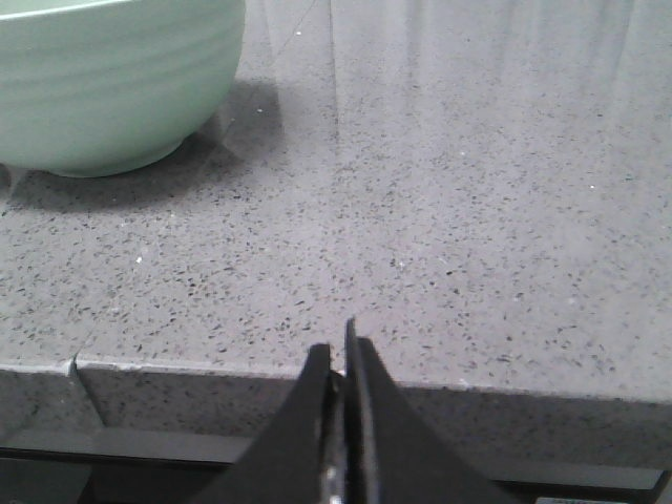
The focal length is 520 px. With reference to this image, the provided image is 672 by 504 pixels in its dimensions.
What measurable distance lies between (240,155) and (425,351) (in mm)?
177

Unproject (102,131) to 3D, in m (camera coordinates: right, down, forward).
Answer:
(-0.108, -0.051, 0.245)

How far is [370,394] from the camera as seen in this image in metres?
0.088

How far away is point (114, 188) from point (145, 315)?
108 mm

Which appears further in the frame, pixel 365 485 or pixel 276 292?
pixel 276 292

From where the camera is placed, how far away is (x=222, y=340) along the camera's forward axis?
18.9 cm

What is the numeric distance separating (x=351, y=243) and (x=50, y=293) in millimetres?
127

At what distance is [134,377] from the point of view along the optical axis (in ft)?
0.598

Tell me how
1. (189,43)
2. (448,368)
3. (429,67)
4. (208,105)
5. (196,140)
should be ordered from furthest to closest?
(429,67), (196,140), (208,105), (189,43), (448,368)

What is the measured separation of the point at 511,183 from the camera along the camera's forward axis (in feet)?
0.875

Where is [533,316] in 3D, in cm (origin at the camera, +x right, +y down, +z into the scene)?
(7.4, 2.8, 19.1)

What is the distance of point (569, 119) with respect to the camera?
1.064ft

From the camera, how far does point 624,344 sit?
17.8cm

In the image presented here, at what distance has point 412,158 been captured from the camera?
0.968ft

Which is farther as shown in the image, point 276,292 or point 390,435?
point 276,292

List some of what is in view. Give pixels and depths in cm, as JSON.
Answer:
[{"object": "bowl", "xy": [117, 90], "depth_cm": 23.2}]

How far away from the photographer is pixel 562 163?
0.280 m

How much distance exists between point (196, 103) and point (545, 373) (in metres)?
0.206
